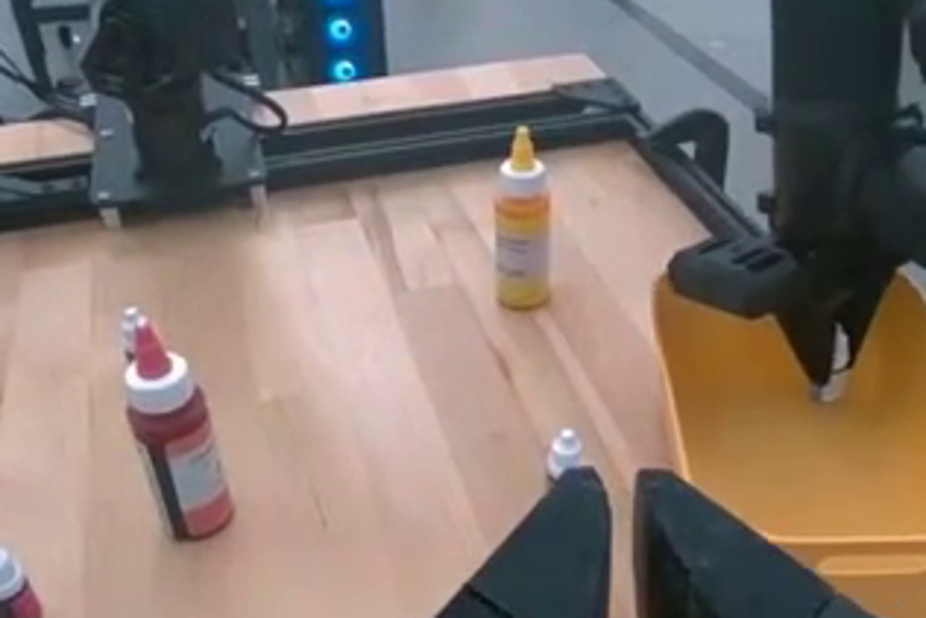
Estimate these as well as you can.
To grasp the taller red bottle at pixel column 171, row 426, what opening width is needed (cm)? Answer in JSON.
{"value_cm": 3.3}
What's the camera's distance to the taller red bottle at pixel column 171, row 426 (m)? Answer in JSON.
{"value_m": 0.426}
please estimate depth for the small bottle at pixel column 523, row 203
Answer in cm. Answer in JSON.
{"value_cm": 58.3}
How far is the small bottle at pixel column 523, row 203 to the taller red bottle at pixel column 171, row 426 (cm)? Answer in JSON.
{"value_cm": 25.6}
